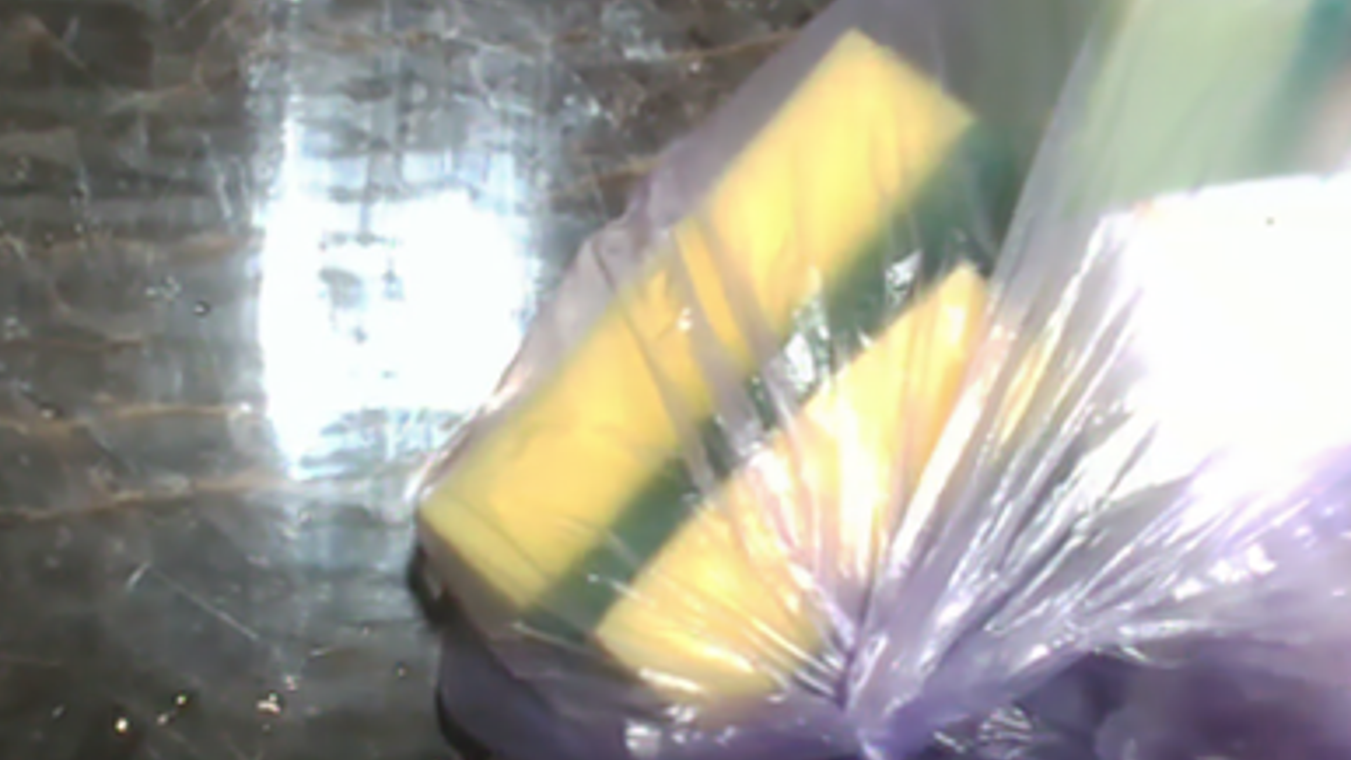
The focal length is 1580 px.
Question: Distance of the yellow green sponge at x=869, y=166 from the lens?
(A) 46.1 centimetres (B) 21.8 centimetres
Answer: B

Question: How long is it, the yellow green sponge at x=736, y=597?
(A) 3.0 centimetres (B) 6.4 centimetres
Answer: B

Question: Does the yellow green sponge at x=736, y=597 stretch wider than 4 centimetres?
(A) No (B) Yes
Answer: A

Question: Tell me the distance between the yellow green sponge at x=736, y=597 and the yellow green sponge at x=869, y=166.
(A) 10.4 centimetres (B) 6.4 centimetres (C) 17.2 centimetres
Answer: B

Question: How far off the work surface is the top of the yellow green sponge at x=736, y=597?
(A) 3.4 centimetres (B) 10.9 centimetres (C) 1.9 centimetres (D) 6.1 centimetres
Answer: B

